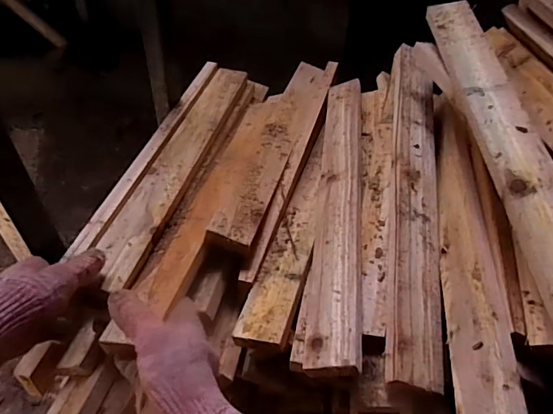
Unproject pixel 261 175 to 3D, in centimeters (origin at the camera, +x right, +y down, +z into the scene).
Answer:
(-2.0, -4.2, 59.8)

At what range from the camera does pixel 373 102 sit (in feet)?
2.381

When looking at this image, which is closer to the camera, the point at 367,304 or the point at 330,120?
the point at 367,304

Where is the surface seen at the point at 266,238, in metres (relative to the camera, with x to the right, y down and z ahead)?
(-0.012, 0.037, 0.545)

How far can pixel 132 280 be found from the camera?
46.8 centimetres

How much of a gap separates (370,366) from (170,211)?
284 mm

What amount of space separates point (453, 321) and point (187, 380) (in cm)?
25.5

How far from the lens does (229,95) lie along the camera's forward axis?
74.3 cm

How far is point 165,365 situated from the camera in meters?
0.325

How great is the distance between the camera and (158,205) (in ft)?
1.777

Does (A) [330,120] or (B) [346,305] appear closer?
(B) [346,305]

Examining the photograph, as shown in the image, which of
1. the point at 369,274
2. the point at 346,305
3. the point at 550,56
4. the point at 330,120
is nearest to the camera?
the point at 346,305

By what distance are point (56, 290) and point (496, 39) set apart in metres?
0.675

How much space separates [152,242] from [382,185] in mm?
290

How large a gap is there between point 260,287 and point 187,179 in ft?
0.594

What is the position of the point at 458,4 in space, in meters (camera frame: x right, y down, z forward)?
(0.249, -0.276, 0.619)

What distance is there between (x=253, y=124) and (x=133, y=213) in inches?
10.75

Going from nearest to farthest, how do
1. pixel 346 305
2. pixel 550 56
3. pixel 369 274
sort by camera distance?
1. pixel 346 305
2. pixel 369 274
3. pixel 550 56

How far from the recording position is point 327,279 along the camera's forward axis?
482 millimetres

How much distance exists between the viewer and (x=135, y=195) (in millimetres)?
550

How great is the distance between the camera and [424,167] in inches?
22.20

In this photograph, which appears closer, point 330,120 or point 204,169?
point 204,169

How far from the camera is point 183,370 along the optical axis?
326 millimetres
